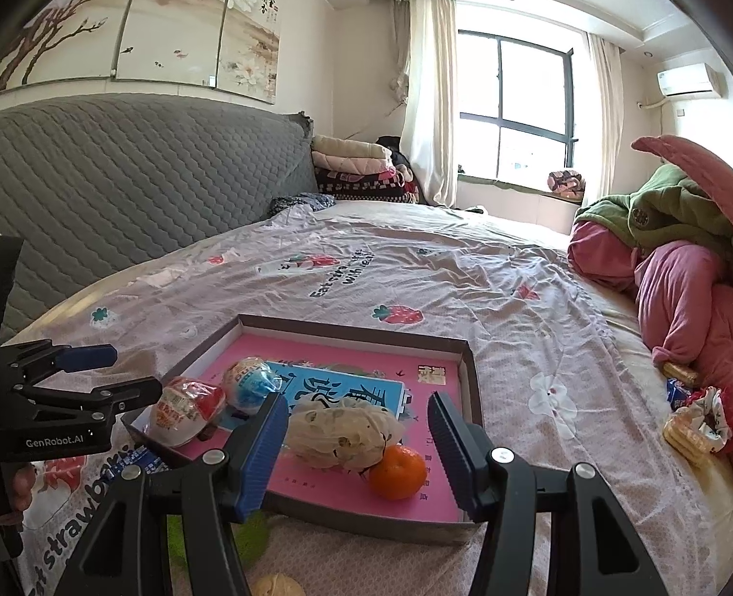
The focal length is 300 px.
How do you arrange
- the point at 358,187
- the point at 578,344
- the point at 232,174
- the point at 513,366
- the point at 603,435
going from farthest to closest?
the point at 358,187, the point at 232,174, the point at 578,344, the point at 513,366, the point at 603,435

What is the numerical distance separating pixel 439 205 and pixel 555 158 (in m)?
1.746

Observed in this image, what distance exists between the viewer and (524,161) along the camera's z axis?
2768 millimetres

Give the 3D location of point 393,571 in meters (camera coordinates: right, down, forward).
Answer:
(0.018, 0.166, 0.124)

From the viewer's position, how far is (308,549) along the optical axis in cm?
13.7

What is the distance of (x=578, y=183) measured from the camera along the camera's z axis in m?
2.171

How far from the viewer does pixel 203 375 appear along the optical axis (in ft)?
0.981

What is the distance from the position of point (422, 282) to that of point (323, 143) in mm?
1598

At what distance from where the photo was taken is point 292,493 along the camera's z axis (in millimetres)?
177

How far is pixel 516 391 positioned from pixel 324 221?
2.790 ft

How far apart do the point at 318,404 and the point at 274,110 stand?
1994 mm

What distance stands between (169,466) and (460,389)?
0.919 feet

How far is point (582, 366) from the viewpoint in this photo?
1.050ft

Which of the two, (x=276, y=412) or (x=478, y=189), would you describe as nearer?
(x=276, y=412)

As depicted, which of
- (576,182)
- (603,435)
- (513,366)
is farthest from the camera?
(576,182)

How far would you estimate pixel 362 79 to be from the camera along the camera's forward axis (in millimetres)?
2279

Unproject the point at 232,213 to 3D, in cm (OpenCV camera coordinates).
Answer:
(-53.2, -34.4, 107.7)

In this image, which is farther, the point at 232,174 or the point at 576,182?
the point at 576,182

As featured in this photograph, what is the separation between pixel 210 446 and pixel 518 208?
293.2 centimetres

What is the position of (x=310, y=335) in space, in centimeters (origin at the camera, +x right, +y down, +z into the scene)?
(-7.0, 4.7, 36.8)

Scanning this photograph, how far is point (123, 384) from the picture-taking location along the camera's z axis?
13.0 centimetres

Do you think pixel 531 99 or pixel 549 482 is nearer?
pixel 549 482

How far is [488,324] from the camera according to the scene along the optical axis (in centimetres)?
42.7
